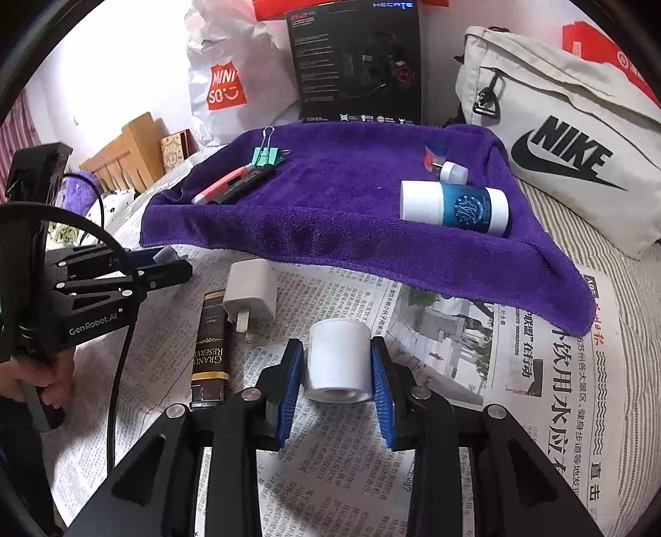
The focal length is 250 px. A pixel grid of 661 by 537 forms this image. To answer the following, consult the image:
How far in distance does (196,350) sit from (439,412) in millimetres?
124

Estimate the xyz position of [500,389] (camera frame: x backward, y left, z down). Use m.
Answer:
(-0.100, -0.083, 0.055)

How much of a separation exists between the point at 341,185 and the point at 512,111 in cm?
21.6

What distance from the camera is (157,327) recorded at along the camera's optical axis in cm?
14.8

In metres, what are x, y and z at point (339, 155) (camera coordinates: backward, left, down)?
(-0.278, -0.005, -0.149)

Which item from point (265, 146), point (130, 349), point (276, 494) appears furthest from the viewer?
point (265, 146)

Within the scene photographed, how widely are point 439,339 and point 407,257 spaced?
0.048 m

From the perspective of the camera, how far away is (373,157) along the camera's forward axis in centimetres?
26.3

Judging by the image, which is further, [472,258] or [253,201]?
[253,201]

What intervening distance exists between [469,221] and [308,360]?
128 mm

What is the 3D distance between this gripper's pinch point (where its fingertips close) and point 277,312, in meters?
0.045

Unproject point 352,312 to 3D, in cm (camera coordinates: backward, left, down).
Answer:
(-14.3, -0.9, 1.8)

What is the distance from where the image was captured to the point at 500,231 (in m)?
0.144

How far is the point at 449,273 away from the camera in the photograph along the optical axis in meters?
0.133

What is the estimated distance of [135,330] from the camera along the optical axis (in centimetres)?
14.7

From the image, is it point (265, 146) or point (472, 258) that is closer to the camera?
point (472, 258)

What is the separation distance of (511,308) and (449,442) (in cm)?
10.9

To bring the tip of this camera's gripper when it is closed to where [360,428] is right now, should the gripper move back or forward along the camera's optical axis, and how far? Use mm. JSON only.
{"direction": "back", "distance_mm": 29}

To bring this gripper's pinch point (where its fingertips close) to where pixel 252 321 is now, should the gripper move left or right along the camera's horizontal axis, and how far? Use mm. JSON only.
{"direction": "left", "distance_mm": 48}

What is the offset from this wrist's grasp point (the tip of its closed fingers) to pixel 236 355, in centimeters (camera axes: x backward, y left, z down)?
(-0.1, 5.6, 0.5)

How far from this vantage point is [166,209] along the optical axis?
0.192 m

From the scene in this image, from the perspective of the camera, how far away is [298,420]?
105mm

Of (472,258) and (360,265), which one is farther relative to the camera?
(360,265)

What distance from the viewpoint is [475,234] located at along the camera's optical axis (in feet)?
0.388

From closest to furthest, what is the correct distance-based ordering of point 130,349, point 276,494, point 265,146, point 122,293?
point 276,494 < point 122,293 < point 130,349 < point 265,146

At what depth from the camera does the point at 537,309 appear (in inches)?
4.63

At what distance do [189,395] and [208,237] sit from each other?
12.7 cm
